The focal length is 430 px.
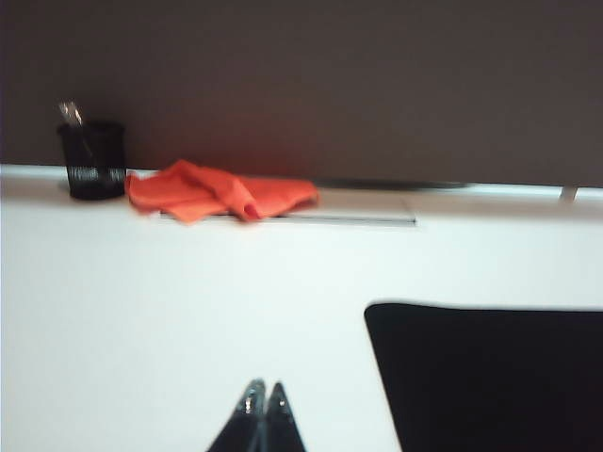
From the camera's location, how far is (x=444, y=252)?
1.818 ft

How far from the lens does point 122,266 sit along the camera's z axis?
0.477m

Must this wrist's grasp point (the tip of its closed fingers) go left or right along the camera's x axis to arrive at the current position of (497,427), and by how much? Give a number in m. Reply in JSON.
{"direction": "right", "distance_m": 0.144}

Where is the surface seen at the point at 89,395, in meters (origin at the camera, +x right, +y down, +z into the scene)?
(-0.162, 0.123, 0.315)

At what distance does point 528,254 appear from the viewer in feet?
1.854

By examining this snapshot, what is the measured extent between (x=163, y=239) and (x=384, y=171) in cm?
38.2

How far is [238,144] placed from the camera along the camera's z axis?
2.289ft

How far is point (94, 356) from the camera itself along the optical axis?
351 mm

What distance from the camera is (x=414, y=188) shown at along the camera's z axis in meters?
0.777

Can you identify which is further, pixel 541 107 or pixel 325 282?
pixel 541 107

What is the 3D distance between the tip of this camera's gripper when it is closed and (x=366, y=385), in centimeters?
26.5

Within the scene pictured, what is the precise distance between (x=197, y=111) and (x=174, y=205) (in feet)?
0.520

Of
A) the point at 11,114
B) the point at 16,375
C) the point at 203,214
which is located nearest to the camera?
the point at 16,375

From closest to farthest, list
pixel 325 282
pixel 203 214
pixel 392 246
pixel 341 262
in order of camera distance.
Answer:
pixel 325 282 < pixel 341 262 < pixel 392 246 < pixel 203 214

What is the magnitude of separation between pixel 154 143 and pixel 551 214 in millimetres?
656

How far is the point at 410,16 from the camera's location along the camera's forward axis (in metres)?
0.618

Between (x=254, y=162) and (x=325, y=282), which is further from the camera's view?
(x=254, y=162)

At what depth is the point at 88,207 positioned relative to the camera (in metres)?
0.618

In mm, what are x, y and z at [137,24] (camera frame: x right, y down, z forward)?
(-245, -288, 610)

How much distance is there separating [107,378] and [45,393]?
4.2 cm

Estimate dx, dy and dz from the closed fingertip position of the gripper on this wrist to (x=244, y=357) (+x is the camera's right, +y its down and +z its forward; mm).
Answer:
(-45, 71, 264)

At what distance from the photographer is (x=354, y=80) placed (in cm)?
65.6

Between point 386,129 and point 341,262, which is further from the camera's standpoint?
point 386,129

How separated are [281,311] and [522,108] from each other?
530 mm

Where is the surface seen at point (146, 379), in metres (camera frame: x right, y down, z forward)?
(-0.126, 0.118, 0.331)

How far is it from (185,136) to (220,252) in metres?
0.262

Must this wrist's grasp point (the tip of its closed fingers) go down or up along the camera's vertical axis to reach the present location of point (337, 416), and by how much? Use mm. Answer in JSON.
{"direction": "down", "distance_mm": 99}
